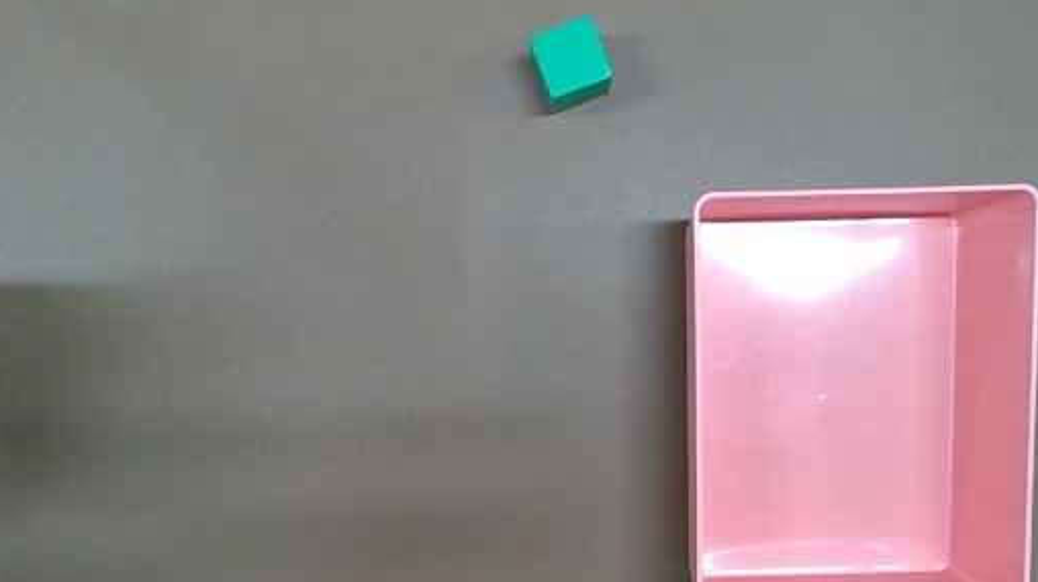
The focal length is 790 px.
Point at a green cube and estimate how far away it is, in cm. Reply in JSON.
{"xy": [571, 58], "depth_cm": 58.6}
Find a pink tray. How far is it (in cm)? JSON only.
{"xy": [865, 317], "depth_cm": 65.0}
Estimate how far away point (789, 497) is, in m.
0.667
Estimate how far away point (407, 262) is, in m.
0.652
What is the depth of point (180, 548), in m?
0.680
